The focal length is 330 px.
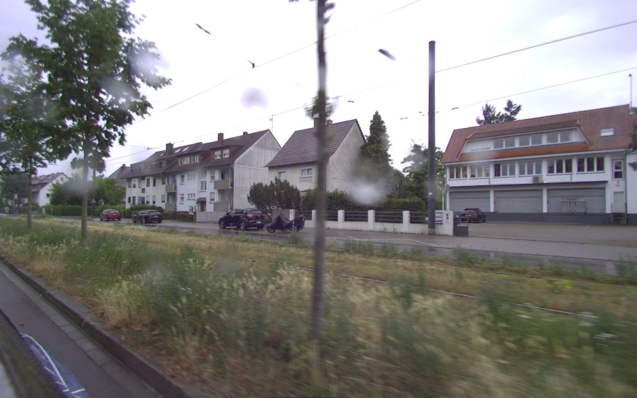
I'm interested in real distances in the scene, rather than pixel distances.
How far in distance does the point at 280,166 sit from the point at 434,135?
63.4ft

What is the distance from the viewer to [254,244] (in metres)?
14.3

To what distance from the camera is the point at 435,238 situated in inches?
704

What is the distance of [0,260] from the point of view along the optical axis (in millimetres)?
8731

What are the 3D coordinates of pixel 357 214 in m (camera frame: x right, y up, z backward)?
(3.17, -1.17, -24.01)

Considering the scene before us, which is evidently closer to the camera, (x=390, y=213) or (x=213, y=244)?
(x=213, y=244)

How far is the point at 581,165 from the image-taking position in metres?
41.4

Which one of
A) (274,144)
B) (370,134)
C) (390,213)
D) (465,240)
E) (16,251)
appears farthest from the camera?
(274,144)

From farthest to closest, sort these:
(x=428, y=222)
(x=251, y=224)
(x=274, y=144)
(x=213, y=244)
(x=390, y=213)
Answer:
(x=274, y=144) → (x=251, y=224) → (x=390, y=213) → (x=428, y=222) → (x=213, y=244)

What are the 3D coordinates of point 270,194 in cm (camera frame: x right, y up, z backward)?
(-372, 25, -2835)

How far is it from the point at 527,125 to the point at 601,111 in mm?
6947

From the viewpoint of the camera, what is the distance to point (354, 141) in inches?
1365

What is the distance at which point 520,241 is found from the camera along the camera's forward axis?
16385 millimetres

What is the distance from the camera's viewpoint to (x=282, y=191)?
29.1 m

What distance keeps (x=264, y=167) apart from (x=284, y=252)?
33.5 m

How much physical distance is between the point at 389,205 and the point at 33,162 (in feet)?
61.4

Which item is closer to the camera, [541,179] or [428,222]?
[428,222]

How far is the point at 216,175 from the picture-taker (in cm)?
4298

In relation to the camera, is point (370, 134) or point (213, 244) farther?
point (370, 134)

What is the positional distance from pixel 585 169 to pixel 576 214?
181 inches

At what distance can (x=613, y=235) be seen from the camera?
19.6 meters

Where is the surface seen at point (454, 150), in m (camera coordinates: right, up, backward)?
(18.86, 6.17, -44.40)

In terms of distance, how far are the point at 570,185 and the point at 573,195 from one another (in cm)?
119
